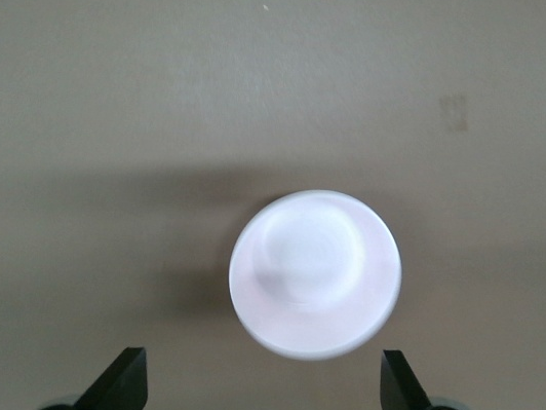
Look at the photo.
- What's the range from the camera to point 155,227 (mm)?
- 303 mm
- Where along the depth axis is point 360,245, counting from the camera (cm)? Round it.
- 31 cm
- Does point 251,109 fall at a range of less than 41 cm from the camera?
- yes
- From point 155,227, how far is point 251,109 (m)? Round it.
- 0.11 m
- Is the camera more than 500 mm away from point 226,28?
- no
